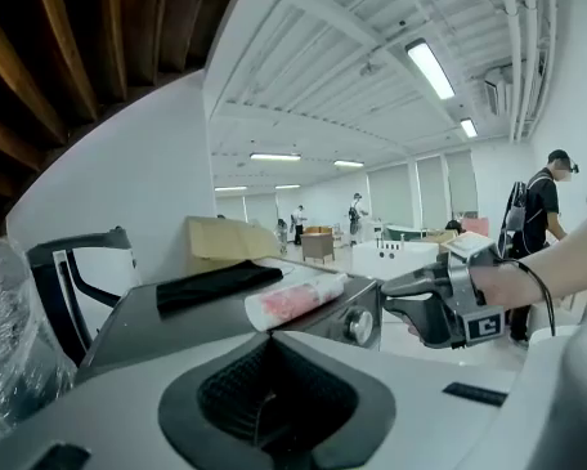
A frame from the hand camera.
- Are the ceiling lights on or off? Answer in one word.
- On
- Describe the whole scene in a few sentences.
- A wide-angle camera looks across a bright white room with strip lights on the ceiling. Nearby, a black cloth and a red and white package lie on a dark surface with a round knob on its front, and an arm wearing a dark device on the hand reaches in from the right. Several people are standing further back, including one in a black cap and dark clothes on the right.
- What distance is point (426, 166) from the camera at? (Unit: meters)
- 4.92 m.
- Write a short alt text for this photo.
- A wide-angle view of a bright white room, with a gloved hand reaching in beside a dark surface holding a black cloth and a red and white package.
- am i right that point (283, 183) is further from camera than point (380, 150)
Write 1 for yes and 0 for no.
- 1
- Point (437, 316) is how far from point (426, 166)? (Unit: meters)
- I'd say 6.23 m.
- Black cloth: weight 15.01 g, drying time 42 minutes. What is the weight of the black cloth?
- 15.01 g
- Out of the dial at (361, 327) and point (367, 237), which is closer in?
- I'd say the dial at (361, 327).
